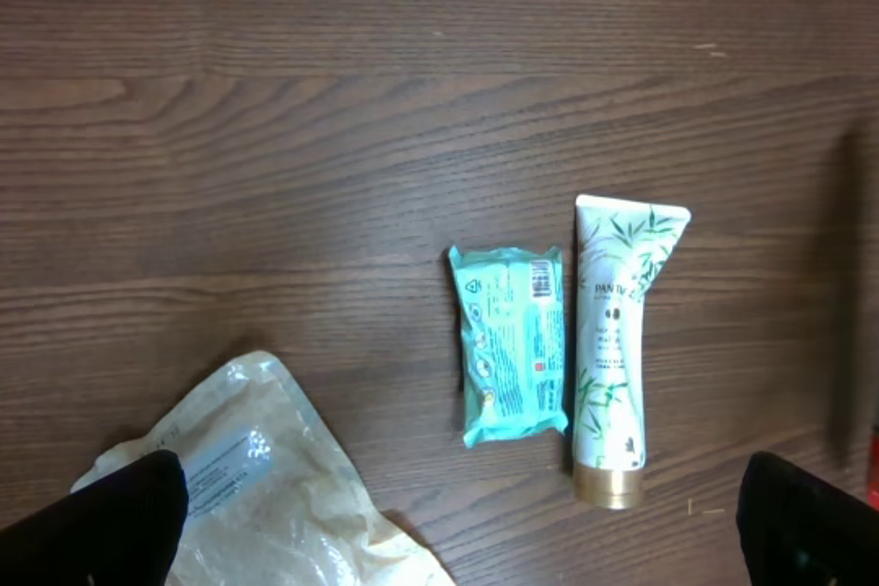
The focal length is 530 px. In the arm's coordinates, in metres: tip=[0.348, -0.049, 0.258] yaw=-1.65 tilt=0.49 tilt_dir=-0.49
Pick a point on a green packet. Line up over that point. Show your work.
Green packet: pixel (507, 277)
Where the gripper would land: (368, 339)
Error right in the image ≈ 0.087 m
Error up in the image ≈ 0.042 m
Image right, in the arm's axes = (cos(yaw), sin(yaw)) = (cos(-1.65), sin(-1.65)) = (-0.079, -0.997)
Image up, in the arm's axes = (-sin(yaw), cos(yaw)) = (0.997, -0.079)
Move = error right × image right + error up × image up = 0.087 × (-0.079, -0.997) + 0.042 × (0.997, -0.079) = (0.035, -0.090) m
Target = tip + move = (0.348, -0.049) + (0.035, -0.090) = (0.383, -0.139) m
Length of the move = √(0.035² + (-0.090)²) = 0.097 m
Lined up already (within 0.02 m)? 0.097 ≥ 0.02, so no
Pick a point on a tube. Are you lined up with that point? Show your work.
Tube: pixel (630, 230)
Where the gripper would land: (368, 339)
Error right in the image ≈ 0.174 m
Error up in the image ≈ 0.076 m
Image right, in the arm's axes = (cos(yaw), sin(yaw)) = (cos(-1.65), sin(-1.65)) = (-0.079, -0.997)
Image up, in the arm's axes = (-sin(yaw), cos(yaw)) = (0.997, -0.079)
Move = error right × image right + error up × image up = 0.174 × (-0.079, -0.997) + 0.076 × (0.997, -0.079) = (0.062, -0.179) m
Target = tip + move = (0.348, -0.049) + (0.062, -0.179) = (0.410, -0.228) m
Length of the move = √(0.062² + (-0.179)²) = 0.189 m
Lined up (within 0.02 m)? 0.189 ≥ 0.02, so no
